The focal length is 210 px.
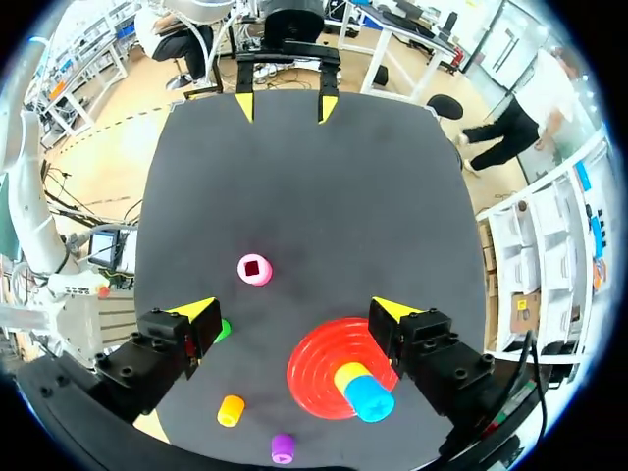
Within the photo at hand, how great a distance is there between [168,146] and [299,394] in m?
0.491

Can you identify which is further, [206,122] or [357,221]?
[206,122]

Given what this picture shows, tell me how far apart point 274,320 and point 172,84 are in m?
2.396

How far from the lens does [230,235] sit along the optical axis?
11.61 inches

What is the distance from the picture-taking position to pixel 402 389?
23.7 centimetres

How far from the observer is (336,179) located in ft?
1.080

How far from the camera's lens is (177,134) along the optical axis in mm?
343

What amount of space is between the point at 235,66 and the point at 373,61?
1334 mm

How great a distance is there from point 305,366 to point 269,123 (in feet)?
1.338

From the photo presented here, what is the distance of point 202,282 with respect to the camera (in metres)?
0.274

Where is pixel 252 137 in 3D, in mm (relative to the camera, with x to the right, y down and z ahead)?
(-90, -166, 344)

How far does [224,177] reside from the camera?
32.0 centimetres

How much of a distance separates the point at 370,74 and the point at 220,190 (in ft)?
5.489

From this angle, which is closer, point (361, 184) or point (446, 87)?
point (361, 184)

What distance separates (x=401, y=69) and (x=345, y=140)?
93.28 inches

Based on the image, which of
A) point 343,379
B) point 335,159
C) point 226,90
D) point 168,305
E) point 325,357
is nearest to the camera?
point 343,379

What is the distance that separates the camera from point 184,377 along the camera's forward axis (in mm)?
62

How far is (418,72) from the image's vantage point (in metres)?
1.620

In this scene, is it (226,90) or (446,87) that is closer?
(226,90)

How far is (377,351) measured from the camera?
0.782ft

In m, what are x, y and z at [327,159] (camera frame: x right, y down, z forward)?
(0.042, -0.119, 0.339)

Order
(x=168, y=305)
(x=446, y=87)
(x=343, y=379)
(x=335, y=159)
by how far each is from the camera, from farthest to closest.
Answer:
(x=446, y=87), (x=335, y=159), (x=168, y=305), (x=343, y=379)

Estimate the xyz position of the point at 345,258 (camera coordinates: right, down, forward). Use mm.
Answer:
(63, 42, 295)
